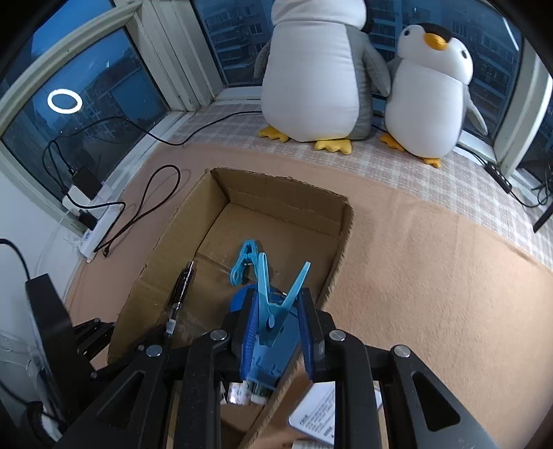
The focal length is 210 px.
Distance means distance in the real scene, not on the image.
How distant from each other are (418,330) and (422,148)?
24.6 centimetres

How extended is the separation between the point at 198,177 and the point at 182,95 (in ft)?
0.989

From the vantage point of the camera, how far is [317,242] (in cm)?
22.8

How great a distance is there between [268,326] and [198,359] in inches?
2.44

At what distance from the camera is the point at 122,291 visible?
258mm

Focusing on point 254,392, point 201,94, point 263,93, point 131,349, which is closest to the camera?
point 254,392

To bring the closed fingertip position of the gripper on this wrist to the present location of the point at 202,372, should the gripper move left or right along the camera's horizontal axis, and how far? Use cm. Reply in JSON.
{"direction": "left", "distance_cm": 2.5}

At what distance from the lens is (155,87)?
0.369 meters

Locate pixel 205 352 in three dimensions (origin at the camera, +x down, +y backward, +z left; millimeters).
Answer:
(39, -65, 25)

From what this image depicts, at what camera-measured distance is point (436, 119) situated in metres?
0.186

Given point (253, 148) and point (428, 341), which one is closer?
point (428, 341)

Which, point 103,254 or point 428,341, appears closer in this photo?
point 428,341

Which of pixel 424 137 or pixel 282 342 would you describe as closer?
pixel 282 342

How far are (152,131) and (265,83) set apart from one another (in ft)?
1.103

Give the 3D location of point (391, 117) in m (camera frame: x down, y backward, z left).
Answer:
(-0.178, -0.238, -0.165)

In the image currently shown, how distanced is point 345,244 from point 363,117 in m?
0.219

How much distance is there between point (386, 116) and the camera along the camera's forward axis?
0.248 meters

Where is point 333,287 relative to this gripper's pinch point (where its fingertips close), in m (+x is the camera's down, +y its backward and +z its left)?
(-0.002, -0.018, -0.039)

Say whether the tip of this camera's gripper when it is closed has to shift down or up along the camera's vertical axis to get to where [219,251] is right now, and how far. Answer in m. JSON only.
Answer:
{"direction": "up", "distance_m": 0.023}

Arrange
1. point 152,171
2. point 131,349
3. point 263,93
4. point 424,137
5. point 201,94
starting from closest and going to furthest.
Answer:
point 131,349 < point 424,137 < point 263,93 < point 152,171 < point 201,94

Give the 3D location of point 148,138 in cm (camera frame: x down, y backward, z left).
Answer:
(-25.2, -41.2, 32.0)

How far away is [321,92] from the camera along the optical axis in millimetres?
227

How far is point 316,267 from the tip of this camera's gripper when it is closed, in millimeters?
95

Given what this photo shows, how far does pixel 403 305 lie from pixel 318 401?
12.6 cm

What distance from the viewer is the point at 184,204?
21.5cm

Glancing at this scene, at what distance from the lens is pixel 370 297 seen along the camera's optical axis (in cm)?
19.7

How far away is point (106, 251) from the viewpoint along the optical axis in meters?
0.287
